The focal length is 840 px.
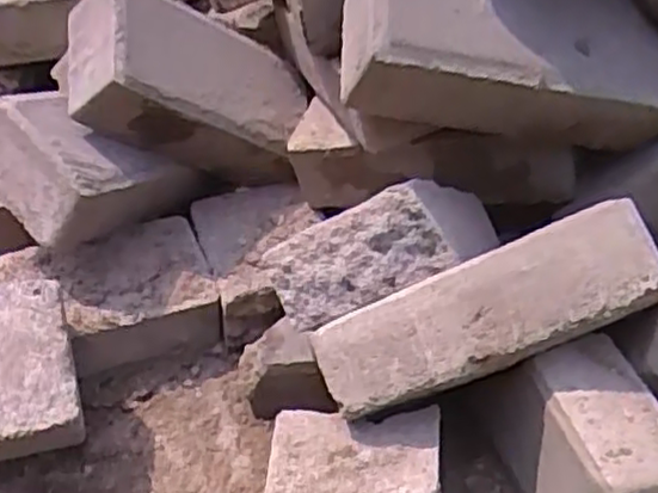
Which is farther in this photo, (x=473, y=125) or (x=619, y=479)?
(x=473, y=125)

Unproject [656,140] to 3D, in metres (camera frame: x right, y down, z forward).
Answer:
(0.207, -0.067, 0.565)

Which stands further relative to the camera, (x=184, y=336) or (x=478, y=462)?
(x=184, y=336)

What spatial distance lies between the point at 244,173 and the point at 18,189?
0.602 feet

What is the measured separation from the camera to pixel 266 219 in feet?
2.253

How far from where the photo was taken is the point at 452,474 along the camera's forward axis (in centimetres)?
57.8

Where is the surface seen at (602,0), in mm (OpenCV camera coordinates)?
(160, -145, 527)

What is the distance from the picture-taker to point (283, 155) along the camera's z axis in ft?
2.258

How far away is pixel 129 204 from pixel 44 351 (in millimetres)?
148

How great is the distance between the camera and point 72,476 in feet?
1.872

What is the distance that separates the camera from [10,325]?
540mm

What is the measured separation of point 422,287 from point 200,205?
0.238 meters

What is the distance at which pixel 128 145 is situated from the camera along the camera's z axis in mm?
639

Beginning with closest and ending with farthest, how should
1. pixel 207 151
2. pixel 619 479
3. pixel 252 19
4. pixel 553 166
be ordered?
1. pixel 619 479
2. pixel 553 166
3. pixel 207 151
4. pixel 252 19

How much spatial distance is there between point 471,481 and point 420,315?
135 mm

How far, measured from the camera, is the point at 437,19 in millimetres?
481

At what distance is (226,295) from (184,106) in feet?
0.476

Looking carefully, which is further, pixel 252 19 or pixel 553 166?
pixel 252 19

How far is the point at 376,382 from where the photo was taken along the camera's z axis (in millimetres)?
524

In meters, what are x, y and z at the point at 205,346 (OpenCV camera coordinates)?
(-0.097, 0.079, 0.655)

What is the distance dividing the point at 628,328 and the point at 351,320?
0.179m

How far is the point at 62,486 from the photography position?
56.9cm

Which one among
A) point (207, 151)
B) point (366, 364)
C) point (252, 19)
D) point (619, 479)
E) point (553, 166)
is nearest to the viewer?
point (619, 479)
